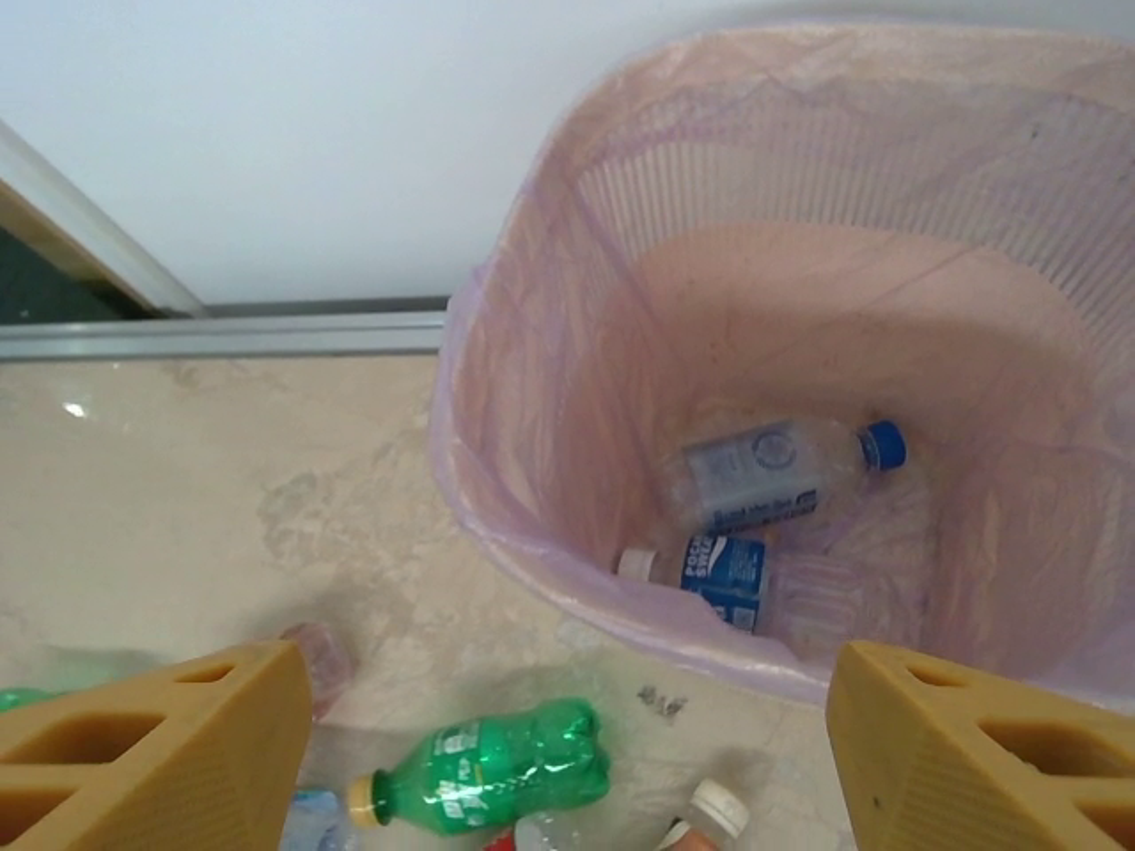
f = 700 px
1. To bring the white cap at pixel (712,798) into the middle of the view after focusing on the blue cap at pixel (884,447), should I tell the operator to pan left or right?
Left
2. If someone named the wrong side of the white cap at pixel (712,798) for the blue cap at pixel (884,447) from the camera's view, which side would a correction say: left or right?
Right
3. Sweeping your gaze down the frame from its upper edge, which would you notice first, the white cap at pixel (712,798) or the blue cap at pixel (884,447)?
The blue cap
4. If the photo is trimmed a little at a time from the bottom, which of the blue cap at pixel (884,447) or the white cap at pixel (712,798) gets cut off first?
The white cap
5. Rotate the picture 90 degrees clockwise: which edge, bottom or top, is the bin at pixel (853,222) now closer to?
Bottom
